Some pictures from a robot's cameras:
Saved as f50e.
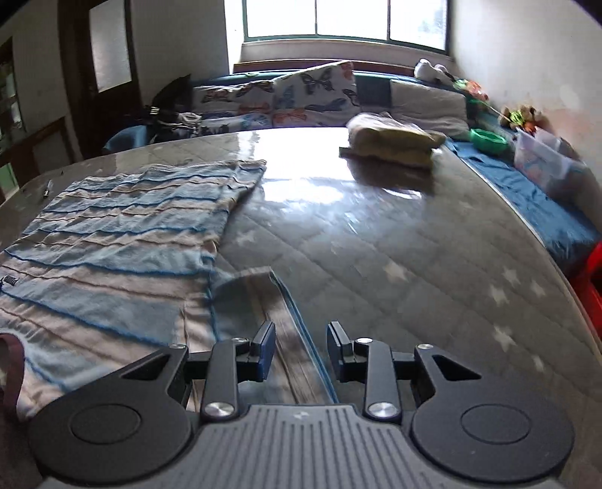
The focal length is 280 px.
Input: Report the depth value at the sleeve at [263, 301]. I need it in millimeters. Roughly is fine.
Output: Around 209 mm
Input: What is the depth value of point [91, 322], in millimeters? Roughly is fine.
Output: Around 181 mm
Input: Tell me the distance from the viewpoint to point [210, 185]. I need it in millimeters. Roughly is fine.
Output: Around 351 mm
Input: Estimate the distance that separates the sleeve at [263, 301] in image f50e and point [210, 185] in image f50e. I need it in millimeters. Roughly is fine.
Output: Around 215 mm
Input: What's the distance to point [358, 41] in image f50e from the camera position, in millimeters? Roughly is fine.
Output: Around 2006 mm
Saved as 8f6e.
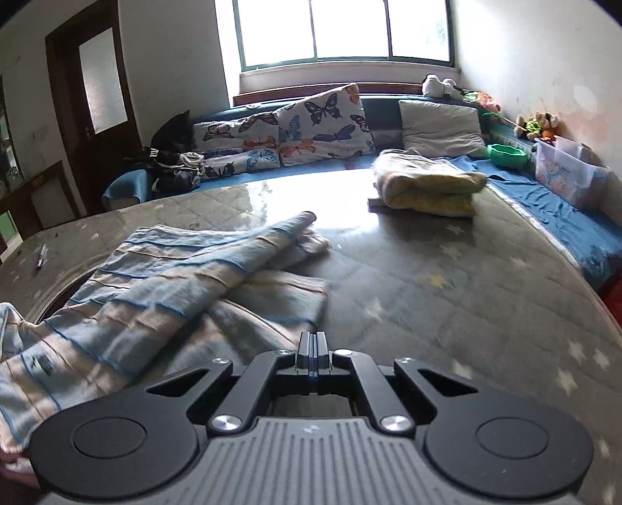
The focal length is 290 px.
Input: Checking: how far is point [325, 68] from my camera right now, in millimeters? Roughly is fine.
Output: Around 2146 mm
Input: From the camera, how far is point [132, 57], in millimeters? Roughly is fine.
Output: Around 1411 mm
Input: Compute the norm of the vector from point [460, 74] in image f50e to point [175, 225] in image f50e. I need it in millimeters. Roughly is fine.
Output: Around 3016 mm
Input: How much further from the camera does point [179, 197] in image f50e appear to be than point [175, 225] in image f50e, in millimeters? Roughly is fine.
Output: Around 46 mm
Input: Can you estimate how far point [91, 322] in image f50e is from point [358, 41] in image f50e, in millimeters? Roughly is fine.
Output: Around 2895 mm
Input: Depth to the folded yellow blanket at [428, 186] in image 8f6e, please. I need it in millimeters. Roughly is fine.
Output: Around 355 mm
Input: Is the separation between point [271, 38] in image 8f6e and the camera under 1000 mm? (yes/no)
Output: No
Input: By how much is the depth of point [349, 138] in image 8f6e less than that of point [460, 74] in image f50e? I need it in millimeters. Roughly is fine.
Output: 276 mm
